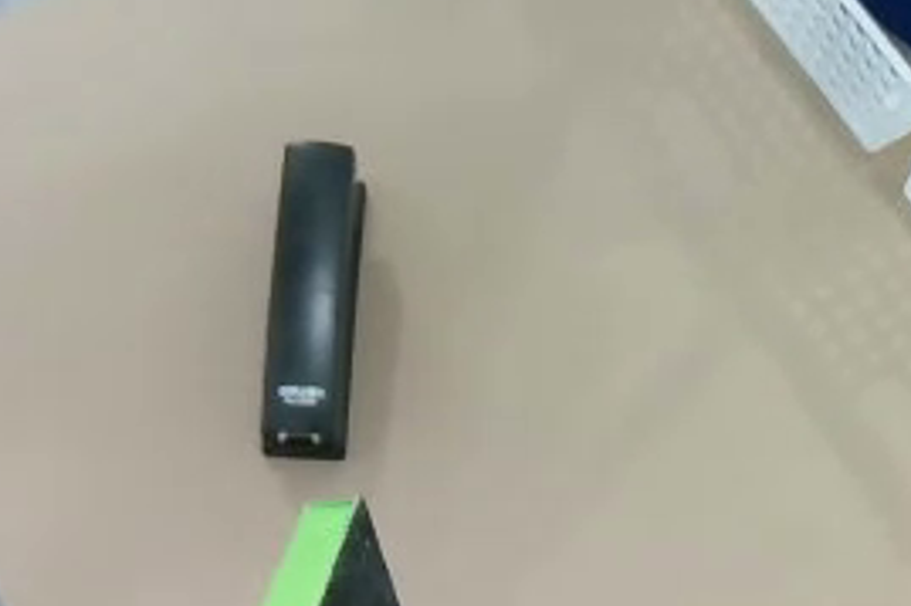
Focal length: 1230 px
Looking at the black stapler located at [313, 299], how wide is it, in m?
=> 0.033 metres.
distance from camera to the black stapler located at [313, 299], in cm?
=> 43.8 centimetres.
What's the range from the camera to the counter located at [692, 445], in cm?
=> 48.7 centimetres.
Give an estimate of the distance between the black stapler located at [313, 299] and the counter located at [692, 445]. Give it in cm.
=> 16.3 centimetres.
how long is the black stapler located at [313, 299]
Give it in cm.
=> 11.8 centimetres.
